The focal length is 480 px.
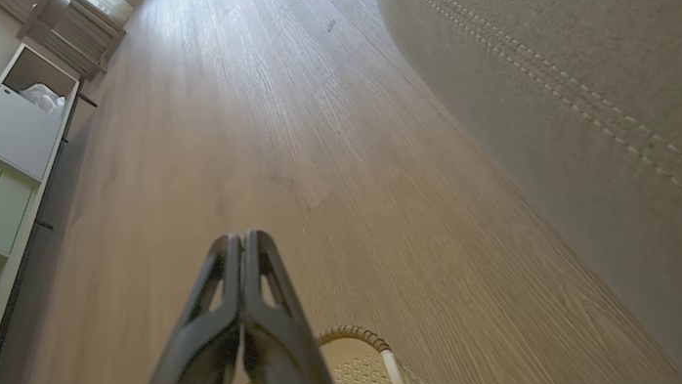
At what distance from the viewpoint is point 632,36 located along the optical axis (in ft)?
0.665

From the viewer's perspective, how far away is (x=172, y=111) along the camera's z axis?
1577 millimetres

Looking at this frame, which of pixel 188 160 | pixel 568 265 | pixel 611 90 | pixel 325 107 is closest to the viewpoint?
pixel 611 90

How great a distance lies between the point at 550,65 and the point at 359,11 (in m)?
0.910

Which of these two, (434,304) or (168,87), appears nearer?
(434,304)

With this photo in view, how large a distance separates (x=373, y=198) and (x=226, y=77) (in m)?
0.812

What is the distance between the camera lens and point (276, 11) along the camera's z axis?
4.570 ft

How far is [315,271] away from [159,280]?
1.647ft

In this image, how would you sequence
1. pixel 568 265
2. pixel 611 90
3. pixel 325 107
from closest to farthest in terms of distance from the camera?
1. pixel 611 90
2. pixel 568 265
3. pixel 325 107

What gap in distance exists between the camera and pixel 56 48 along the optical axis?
2658 millimetres

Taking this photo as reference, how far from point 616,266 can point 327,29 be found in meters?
0.967

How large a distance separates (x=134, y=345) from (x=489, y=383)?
78.5 cm

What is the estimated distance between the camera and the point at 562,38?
0.231 meters

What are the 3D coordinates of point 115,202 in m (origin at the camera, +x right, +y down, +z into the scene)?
(-0.758, 0.040, 1.537)

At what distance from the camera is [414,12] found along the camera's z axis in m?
0.370

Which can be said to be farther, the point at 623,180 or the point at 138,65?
the point at 138,65

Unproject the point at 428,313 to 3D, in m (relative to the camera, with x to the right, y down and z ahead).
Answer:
(0.101, 0.144, 0.620)

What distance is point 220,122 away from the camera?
4.184ft

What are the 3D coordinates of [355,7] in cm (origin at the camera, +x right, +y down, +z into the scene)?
(3.1, -41.6, 109.8)

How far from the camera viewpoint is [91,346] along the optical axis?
1.153 meters

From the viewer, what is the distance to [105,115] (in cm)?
221.5

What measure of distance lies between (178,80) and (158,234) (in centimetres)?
73.7

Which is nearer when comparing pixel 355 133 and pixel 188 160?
pixel 355 133
